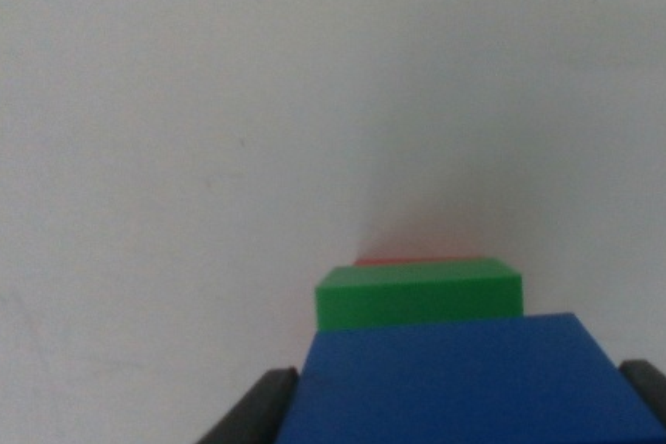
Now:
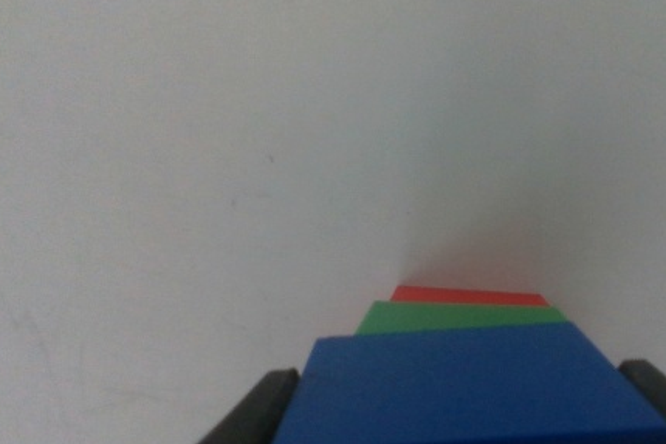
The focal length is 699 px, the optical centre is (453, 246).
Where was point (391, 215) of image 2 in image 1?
[351, 191]
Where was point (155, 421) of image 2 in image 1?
[138, 387]
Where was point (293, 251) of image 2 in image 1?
[262, 226]
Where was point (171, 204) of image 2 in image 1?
[147, 186]
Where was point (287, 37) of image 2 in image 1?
[251, 31]
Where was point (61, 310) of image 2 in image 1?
[46, 287]
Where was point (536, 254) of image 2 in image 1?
[484, 222]
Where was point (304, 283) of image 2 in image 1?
[273, 255]
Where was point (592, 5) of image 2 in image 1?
out of view
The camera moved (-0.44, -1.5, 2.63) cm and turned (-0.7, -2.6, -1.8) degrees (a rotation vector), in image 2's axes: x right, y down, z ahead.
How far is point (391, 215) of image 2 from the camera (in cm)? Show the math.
Same point in image 1: (351, 191)
Lens distortion: small
Corrected for the turn = (351, 191) rotated by (0.7, 2.6, 1.8) degrees = (385, 180)
Disparity in y = 180 - 215 = -35 px
Pixels from centre = 180 - 246 = -66 px
Depth = (focal length × move down - pixels from centre × move ahead) / disparity = (699 × (-1.5) - (-66) × 2.63) / (-35) = (-1048.5 - (-173.58)) / (-35) = -874.92 / (-35) = 25.0 cm
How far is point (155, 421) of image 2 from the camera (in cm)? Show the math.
Same point in image 1: (138, 387)
Lens distortion: small
Corrected for the turn = (138, 387) rotated by (0.7, 2.6, 1.8) degrees = (172, 366)
Disparity in y = 366 - 421 = -55 px
Pixels from centre = 366 - 246 = 120 px
Depth = (focal length × move down - pixels from centre × move ahead) / disparity = (699 × (-1.5) - 120 × 2.63) / (-55) = (-1048.5 - 315.6) / (-55) = -1364.1 / (-55) = 24.8 cm
